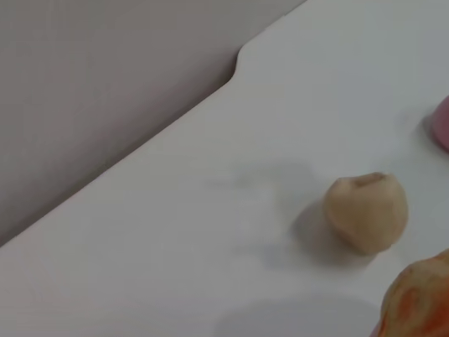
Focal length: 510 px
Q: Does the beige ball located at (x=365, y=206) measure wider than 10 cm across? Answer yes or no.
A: no
